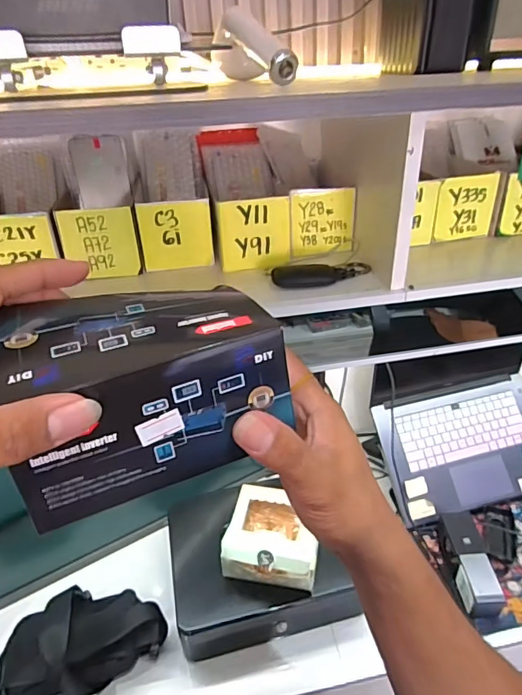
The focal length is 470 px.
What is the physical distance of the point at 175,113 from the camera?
1.159 ft

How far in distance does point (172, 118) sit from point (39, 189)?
397 mm

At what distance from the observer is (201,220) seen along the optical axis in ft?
1.990

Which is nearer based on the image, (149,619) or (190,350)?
(190,350)

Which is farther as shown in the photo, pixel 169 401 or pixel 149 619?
pixel 149 619

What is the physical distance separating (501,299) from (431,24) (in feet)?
4.545

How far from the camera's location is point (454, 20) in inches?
20.47

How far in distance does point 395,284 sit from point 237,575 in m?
0.483

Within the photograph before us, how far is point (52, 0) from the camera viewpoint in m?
0.396

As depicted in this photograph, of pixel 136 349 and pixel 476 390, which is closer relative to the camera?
pixel 136 349

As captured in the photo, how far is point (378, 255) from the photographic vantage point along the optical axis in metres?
0.583

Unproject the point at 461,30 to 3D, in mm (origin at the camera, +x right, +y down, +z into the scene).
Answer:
(233, -368, 528)

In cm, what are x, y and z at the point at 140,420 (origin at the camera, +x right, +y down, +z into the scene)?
(-5.6, 3.4, 22.1)

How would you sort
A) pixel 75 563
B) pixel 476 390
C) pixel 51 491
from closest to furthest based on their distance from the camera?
pixel 51 491 < pixel 75 563 < pixel 476 390

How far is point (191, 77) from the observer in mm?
676

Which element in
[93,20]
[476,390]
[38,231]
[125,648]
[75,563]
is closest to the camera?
[93,20]

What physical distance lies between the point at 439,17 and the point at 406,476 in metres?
0.732

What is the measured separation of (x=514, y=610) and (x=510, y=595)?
26 millimetres

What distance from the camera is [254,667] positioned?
704mm

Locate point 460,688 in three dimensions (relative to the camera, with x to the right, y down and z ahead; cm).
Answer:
(12.5, 21.4, 30.0)

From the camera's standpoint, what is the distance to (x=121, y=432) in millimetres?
220

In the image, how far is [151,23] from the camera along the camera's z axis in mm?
411

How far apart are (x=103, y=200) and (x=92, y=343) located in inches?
20.60
